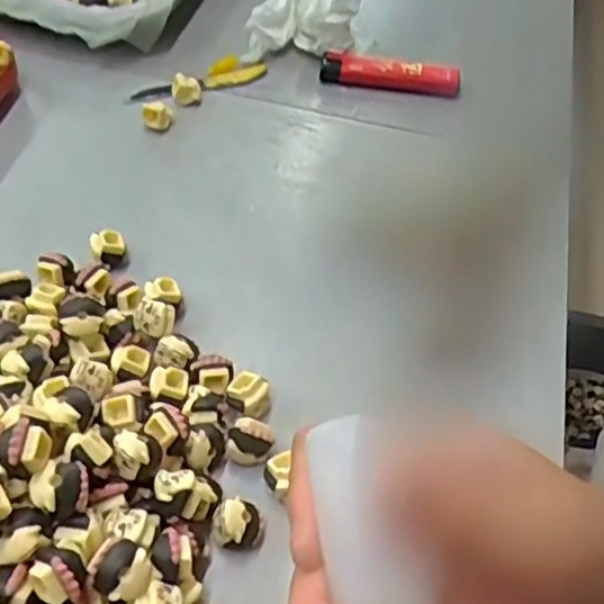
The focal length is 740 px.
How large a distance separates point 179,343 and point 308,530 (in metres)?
0.13

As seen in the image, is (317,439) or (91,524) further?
(91,524)

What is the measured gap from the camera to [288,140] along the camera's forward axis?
1.299ft

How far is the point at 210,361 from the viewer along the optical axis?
0.29 metres

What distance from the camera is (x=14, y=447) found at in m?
0.21

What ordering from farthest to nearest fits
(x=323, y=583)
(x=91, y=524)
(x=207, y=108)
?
(x=207, y=108) > (x=91, y=524) > (x=323, y=583)

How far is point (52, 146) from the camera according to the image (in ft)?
1.28

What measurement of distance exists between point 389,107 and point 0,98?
20.6 centimetres

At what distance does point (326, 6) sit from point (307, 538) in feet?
1.13

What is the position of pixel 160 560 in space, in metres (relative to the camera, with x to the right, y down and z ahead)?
(-0.043, 0.079, 0.228)

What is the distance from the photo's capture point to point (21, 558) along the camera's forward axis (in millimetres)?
211

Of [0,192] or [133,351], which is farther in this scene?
[0,192]

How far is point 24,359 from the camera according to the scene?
26.4cm

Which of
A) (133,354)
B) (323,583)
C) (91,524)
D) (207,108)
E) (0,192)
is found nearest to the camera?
(323,583)

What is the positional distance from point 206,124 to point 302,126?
0.05 metres

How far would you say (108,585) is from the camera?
0.699ft

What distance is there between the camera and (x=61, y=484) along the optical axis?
219mm

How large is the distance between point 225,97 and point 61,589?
0.29 metres

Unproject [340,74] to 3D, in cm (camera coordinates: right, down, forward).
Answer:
(2.2, -13.0, 42.7)

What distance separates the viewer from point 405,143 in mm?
410

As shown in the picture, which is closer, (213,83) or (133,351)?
(133,351)

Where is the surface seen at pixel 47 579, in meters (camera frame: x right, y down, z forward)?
(-0.070, 0.077, 0.205)

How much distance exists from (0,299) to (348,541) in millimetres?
193
